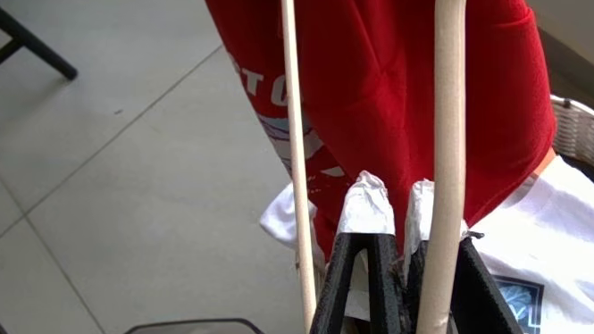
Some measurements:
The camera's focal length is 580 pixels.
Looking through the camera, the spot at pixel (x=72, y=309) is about 1.05 m away.
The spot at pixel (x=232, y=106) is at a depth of 1.13 m.
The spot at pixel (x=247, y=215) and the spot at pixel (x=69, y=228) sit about 0.36 m from each other.
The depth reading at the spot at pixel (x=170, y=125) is 1.15 m.
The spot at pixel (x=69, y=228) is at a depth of 1.13 m.
